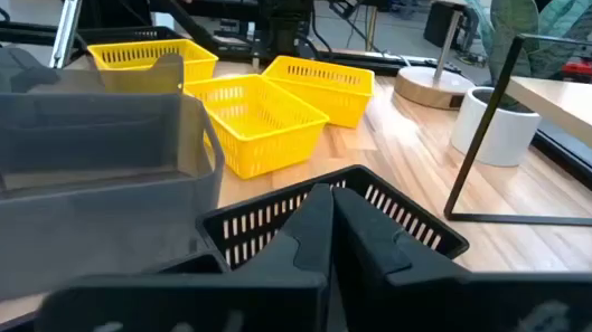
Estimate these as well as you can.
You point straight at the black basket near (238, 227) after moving 0.054 m to the left and 0.098 m down.
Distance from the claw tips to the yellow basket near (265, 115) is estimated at 0.387 m.
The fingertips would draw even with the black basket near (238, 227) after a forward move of 0.124 m.
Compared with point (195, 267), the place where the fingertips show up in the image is higher.
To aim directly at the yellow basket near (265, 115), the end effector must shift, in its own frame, down.
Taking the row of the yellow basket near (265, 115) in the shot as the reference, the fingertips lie below it.
